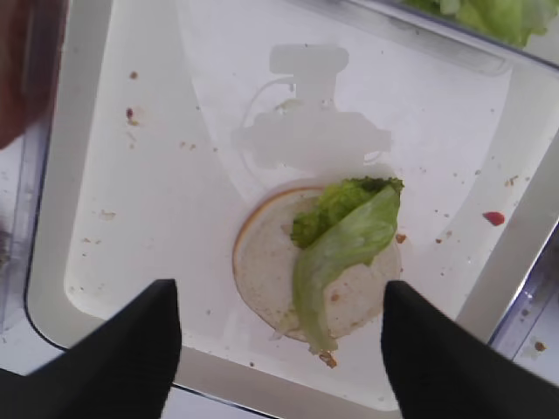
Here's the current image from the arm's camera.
The scene depth at point column 460, row 20 is 17.3 cm.
Point column 216, row 113 appears at a camera distance of 22.9 cm.
A straight line from point column 204, row 373 to point column 460, row 20 would be 23.8 cm long.
Of point column 204, row 373 and point column 345, row 269, the more remote from the camera is point column 204, row 373.
Point column 150, row 149 lies at roughly 23.7 cm from the camera.
Measured point to point, point column 209, row 305 and point column 150, row 149 are 10.2 cm apart.
